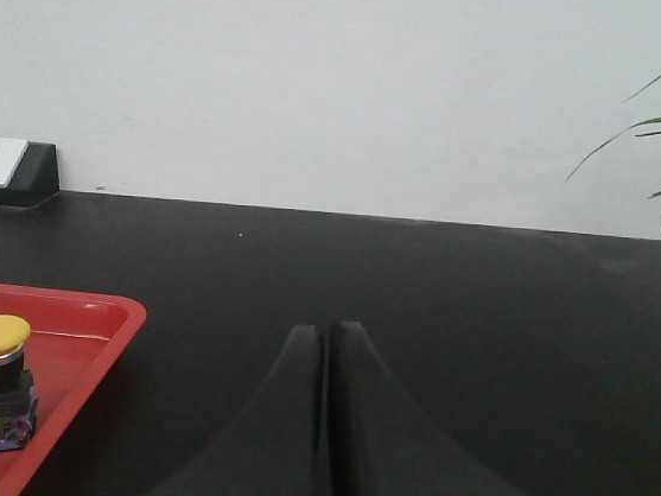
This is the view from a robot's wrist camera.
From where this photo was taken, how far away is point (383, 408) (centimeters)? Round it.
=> Approx. 9 cm
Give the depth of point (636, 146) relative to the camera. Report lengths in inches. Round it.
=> Approx. 33 in
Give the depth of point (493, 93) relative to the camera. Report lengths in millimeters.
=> Approx. 809 mm
